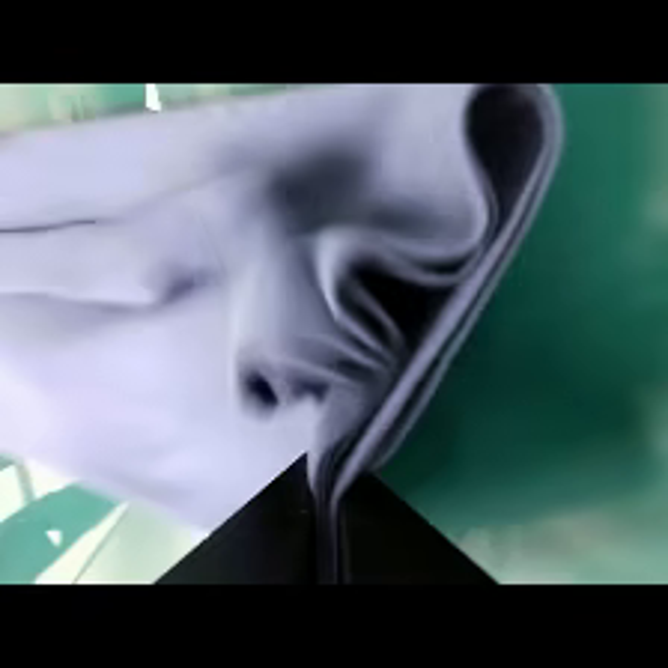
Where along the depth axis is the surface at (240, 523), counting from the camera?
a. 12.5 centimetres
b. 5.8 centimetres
a.
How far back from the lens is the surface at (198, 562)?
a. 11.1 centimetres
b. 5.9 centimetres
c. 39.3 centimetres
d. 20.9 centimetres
a.
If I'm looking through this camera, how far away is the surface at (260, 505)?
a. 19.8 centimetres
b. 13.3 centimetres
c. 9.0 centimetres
b.
